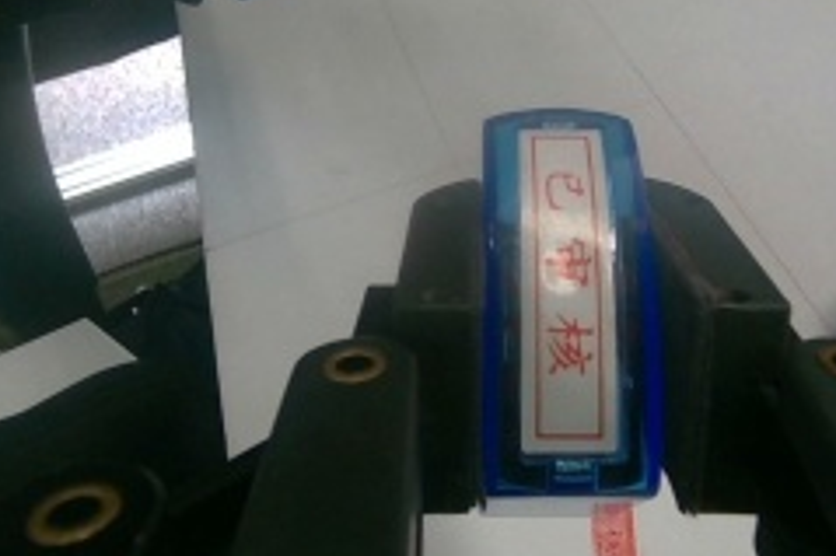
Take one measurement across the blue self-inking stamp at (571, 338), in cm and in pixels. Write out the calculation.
Real size ≈ 4.9 cm
Endpoints: (571, 110), (571, 505)
Size in pixels = 505 − 110 = 395 px
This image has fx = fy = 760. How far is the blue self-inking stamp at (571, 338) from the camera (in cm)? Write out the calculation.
Depth = focal length × real size / size in pixels = 760 × 4.9 / 395 = 9.4 cm
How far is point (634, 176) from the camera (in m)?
0.10
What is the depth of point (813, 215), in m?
0.28
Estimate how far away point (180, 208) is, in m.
1.26
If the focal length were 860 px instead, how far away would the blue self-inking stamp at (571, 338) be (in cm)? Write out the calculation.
Depth = focal length × real size / size in pixels = 860 × 4.9 / 395 = 10.7 cm
